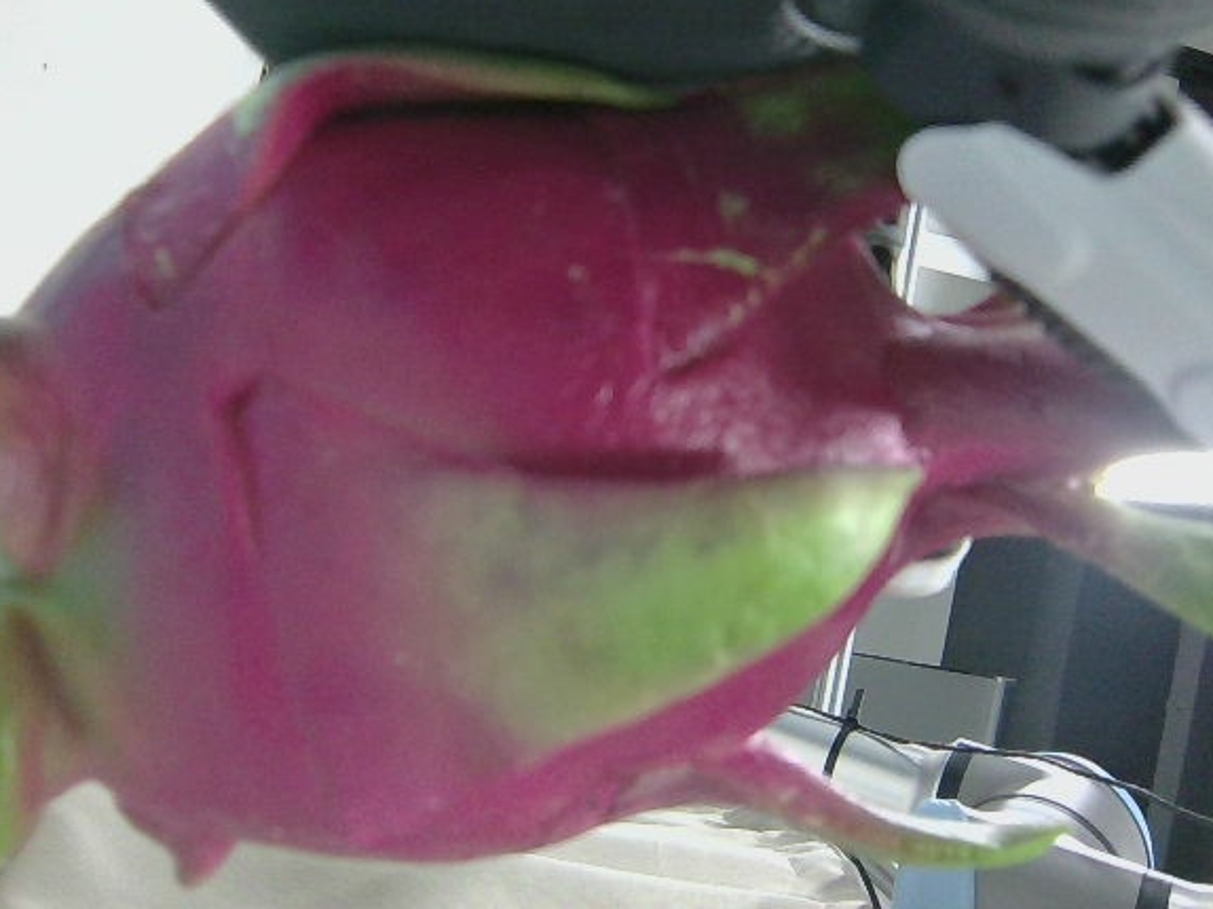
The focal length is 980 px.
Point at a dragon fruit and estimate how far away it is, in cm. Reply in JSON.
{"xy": [419, 487], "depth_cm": 9.1}
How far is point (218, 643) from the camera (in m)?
0.095
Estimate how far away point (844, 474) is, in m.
0.096
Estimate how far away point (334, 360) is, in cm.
9.0
